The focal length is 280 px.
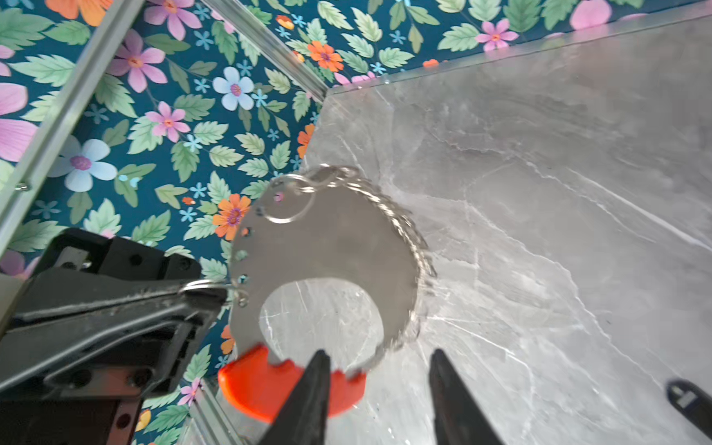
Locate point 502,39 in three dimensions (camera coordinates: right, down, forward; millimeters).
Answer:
(238, -279, 414)

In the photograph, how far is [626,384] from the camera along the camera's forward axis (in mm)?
235

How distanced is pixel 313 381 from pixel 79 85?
2.020 feet

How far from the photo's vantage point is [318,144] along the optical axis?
0.672 meters

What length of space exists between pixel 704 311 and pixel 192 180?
2.539 ft

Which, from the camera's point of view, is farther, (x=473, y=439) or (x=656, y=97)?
(x=656, y=97)

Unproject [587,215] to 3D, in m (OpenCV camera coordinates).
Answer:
(0.254, -0.007, 0.284)

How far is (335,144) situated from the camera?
2.060ft

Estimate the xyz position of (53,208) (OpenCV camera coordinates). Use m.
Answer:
(-0.490, -0.024, 0.490)

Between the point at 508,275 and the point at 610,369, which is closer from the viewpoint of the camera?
the point at 610,369

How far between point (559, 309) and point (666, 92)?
0.248m

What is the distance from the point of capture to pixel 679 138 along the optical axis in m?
0.248

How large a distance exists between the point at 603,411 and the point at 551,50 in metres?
0.408

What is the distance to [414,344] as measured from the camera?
1.229 feet

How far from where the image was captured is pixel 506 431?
28.5 centimetres

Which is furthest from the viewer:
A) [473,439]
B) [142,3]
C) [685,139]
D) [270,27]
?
[270,27]

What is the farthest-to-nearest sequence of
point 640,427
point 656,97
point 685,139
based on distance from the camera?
point 656,97 → point 685,139 → point 640,427

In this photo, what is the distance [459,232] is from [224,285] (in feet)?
1.062

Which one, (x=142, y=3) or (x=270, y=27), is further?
(x=270, y=27)

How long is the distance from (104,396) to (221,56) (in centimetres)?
65.4

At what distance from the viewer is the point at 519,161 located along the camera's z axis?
347mm

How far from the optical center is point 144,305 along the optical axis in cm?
11.2

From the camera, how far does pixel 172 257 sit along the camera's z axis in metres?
0.189
